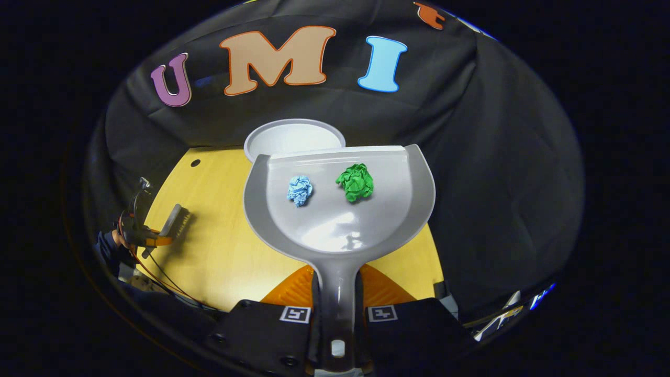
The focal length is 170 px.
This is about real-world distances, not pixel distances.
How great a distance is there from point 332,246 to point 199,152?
672mm

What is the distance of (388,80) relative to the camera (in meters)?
0.364

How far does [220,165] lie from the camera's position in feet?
1.522

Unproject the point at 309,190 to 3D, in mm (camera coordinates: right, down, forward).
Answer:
(-29, -3, 178)

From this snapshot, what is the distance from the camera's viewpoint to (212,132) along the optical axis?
1.352 feet

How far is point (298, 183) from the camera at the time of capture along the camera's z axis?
0.588ft

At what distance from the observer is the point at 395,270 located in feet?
1.079

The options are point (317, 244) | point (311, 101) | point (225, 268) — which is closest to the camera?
point (317, 244)

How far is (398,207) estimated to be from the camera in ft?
0.543

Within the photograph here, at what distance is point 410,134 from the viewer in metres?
0.530

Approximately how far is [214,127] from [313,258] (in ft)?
1.828

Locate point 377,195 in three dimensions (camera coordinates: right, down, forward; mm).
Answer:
(44, 4, 173)

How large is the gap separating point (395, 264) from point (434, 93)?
22.82 inches

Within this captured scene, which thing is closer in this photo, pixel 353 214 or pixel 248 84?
pixel 353 214

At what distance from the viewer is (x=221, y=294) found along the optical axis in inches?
9.48

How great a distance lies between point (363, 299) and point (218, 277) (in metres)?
0.379

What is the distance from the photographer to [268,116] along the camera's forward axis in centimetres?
43.8

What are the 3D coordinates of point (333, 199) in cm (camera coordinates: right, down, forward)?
(-0.3, 0.8, 17.6)

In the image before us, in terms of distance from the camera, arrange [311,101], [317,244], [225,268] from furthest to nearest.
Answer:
[311,101]
[225,268]
[317,244]

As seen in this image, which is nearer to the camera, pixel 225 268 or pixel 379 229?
pixel 379 229

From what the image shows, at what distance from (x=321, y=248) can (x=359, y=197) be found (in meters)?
0.071

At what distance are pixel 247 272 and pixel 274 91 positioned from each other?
53.6cm

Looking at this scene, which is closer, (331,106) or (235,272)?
(235,272)
